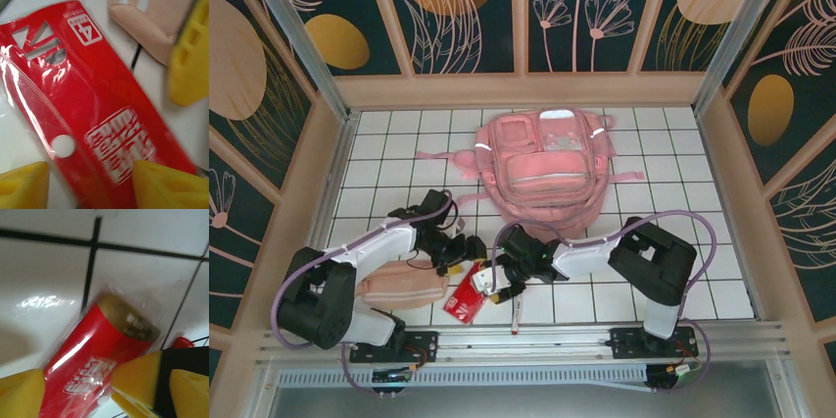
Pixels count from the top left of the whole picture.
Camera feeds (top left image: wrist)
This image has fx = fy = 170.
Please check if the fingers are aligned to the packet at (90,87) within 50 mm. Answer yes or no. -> Yes.
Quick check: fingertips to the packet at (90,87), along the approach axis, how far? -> 33 mm.
